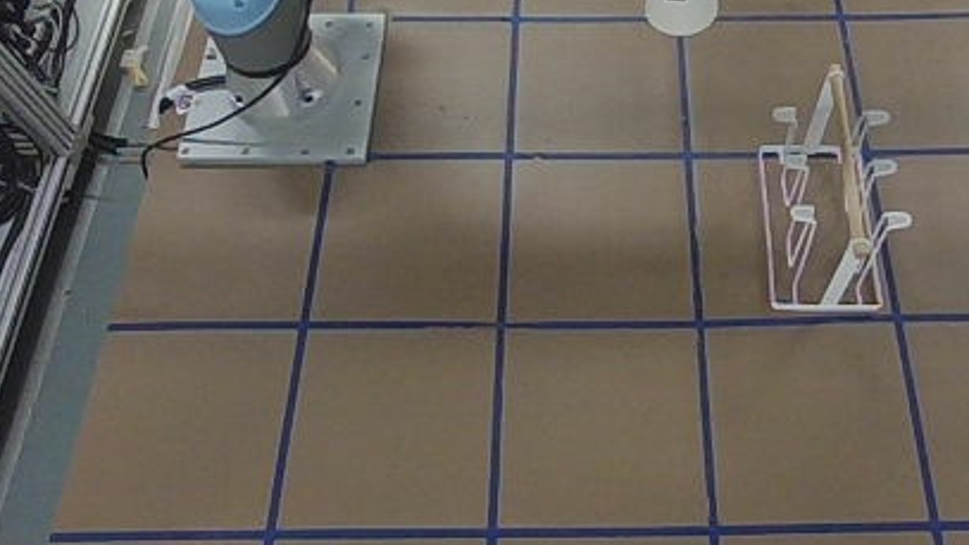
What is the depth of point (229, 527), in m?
0.952
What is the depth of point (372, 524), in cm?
95.3
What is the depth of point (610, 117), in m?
1.218
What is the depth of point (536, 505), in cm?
95.9
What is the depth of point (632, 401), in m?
1.018
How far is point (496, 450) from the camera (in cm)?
98.8
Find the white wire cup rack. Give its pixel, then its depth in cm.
(824, 234), 111.7 cm
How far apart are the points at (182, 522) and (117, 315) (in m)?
0.274
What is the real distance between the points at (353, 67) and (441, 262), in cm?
32.9
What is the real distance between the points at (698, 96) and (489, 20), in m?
0.333
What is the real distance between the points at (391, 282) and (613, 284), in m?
0.276
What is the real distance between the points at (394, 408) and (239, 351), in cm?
20.6
